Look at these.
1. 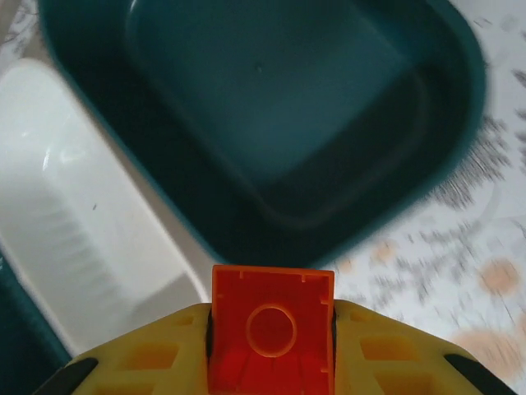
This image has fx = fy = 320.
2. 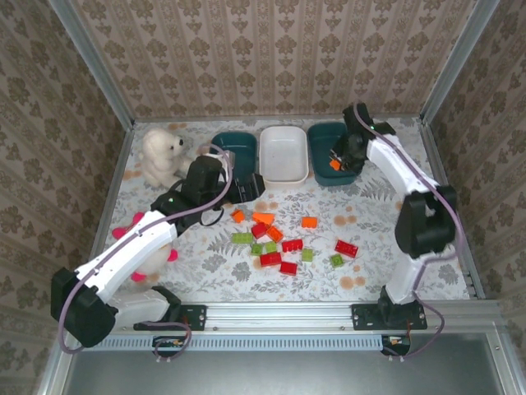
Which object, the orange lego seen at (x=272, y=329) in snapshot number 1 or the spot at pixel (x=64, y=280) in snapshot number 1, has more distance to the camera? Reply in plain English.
That's the spot at pixel (x=64, y=280) in snapshot number 1.
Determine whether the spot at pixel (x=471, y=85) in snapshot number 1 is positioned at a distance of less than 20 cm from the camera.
Yes
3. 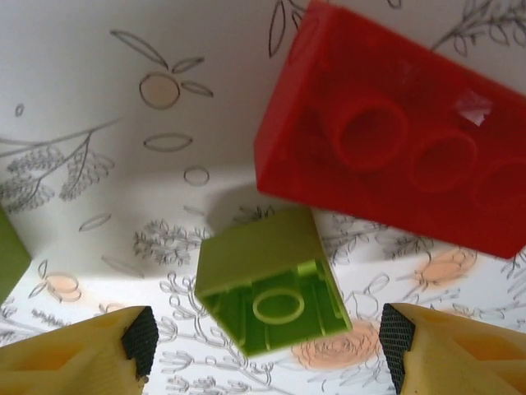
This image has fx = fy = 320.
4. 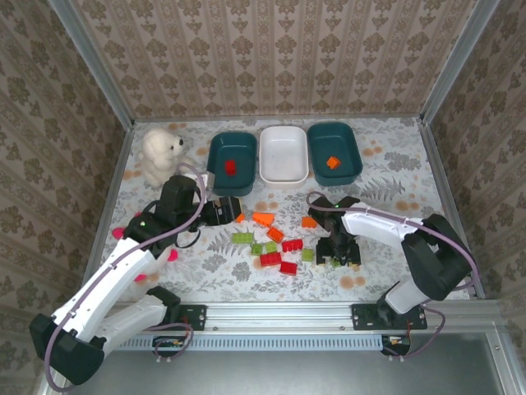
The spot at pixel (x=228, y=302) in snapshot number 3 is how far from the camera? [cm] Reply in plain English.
Approximately 8.6 cm.
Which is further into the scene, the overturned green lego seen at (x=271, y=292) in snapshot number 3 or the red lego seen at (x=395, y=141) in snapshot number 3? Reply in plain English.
It would be the overturned green lego.
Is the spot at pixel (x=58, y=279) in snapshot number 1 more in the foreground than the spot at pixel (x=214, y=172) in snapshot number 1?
No
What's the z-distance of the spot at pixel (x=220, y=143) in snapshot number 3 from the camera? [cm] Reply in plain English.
About 7.8 cm from the camera.
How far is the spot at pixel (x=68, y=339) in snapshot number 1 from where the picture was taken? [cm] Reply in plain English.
26.4 cm, roughly.
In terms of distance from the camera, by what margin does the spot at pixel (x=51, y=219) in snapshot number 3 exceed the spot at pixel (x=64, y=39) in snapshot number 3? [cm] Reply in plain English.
Around 2.5 cm, I think.
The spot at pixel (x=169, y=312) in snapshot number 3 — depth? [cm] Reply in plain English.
About 11.5 cm from the camera.
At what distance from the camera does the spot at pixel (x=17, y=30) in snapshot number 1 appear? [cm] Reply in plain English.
The spot at pixel (x=17, y=30) in snapshot number 1 sits about 31.5 cm away.
